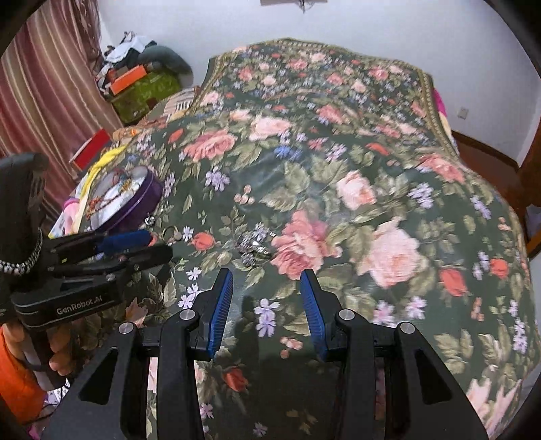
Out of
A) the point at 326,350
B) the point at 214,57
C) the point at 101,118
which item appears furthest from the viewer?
the point at 101,118

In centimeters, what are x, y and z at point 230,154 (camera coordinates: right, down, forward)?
(-3.5, -7.1, 20.5)

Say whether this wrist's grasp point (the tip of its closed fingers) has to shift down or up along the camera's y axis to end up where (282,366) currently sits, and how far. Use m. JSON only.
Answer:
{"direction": "down", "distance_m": 0.047}

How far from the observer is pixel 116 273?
0.114 metres

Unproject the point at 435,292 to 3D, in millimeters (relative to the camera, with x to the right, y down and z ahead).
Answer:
(96, 38, 83)

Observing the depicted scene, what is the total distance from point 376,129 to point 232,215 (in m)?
0.348

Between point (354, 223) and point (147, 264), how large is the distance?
166 mm

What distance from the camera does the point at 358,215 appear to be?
0.504 ft

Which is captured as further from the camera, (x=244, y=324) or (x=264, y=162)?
(x=264, y=162)

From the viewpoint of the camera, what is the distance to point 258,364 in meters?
0.110

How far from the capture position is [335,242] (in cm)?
14.7

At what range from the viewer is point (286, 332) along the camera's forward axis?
0.119 m

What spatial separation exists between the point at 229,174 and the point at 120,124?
1823 mm

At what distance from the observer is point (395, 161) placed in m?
0.167

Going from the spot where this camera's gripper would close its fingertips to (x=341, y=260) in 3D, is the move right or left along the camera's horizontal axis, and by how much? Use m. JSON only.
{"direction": "right", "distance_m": 0.051}

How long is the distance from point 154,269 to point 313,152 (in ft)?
0.601

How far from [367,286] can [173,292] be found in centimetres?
14.6

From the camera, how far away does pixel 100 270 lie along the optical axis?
0.106 metres

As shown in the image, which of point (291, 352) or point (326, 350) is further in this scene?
point (291, 352)

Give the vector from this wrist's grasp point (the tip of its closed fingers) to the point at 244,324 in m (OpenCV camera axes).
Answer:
(-0.015, 0.035, 0.007)

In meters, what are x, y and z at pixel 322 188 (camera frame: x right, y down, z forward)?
(0.049, -0.030, 0.169)

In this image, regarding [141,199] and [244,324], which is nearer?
[244,324]

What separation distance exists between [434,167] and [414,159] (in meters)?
0.031

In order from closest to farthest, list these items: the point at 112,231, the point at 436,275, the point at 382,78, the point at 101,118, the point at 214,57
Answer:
the point at 436,275 < the point at 112,231 < the point at 382,78 < the point at 214,57 < the point at 101,118

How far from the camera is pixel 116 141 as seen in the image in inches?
29.78

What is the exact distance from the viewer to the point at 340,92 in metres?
0.425

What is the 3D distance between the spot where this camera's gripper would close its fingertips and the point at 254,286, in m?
0.027
